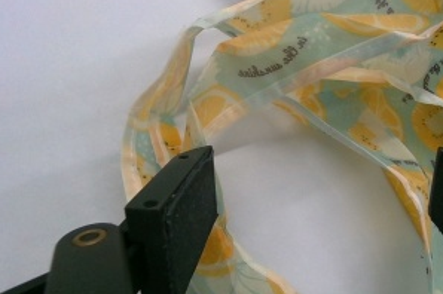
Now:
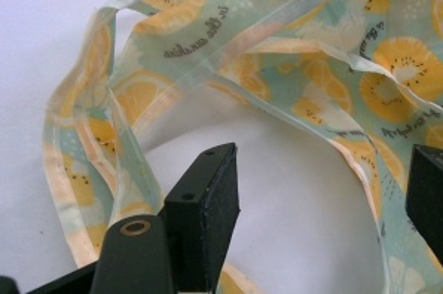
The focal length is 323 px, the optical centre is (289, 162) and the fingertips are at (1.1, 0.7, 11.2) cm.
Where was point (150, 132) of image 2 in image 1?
[214, 142]
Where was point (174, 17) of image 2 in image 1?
[255, 41]
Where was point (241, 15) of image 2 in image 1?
[318, 47]
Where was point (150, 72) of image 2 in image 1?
[223, 87]
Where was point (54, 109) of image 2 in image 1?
[135, 113]
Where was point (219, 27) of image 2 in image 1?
[295, 55]
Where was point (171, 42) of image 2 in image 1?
[248, 63]
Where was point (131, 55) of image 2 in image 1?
[211, 72]
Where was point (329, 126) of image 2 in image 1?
[384, 154]
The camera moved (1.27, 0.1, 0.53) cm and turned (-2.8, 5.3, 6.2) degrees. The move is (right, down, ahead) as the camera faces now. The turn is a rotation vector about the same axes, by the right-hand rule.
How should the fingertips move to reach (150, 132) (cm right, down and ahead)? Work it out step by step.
In image 1: (214, 142)
Lens distortion: small
Corrected for the turn = (214, 142) rotated by (2.8, -5.3, -6.2) degrees = (179, 135)
Shift in x = 179 - 150 = 29 px
Pixels from centre = 179 - 289 = -110 px
Depth = (focal length * move right - pixels from centre * move ahead) / shift = (323 * 1.27 - (-110) * 0.53) / 29 = (410.21 - (-58.3)) / 29 = 468.51 / 29 = 16.2 cm
Right of the camera = (x - centre x) * depth / focal length = (150 - 289) * 16.2 / 323 = -7.0 cm
Down from the camera = (y - centre y) * depth / focal length = (132 - 162) * 16.2 / 323 = -1.5 cm
Offset = (right, down, depth) - fingertips = (-7.0, -1.5, 16.2) - (1.1, 0.7, 11.2) = (-8.1, -2.2, 5.0) cm
Between the fingers? no
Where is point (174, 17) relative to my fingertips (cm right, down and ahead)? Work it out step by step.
In image 1: (255, 41)
Lens distortion: small
Corrected for the turn = (255, 41) rotated by (2.8, -5.3, -6.2) degrees = (209, 27)
Shift in x = 209 - 174 = 35 px
Pixels from centre = 209 - 289 = -80 px
Depth = (focal length * move right - pixels from centre * move ahead) / shift = (323 * 1.27 - (-80) * 0.53) / 35 = (410.21 - (-42.4)) / 35 = 452.61 / 35 = 12.9 cm
Right of the camera = (x - centre x) * depth / focal length = (174 - 289) * 12.9 / 323 = -4.6 cm
Down from the camera = (y - centre y) * depth / focal length = (17 - 162) * 12.9 / 323 = -5.8 cm
Offset = (right, down, depth) - fingertips = (-4.6, -5.8, 12.9) - (1.1, 0.7, 11.2) = (-5.7, -6.5, 1.7) cm
Between the fingers? no
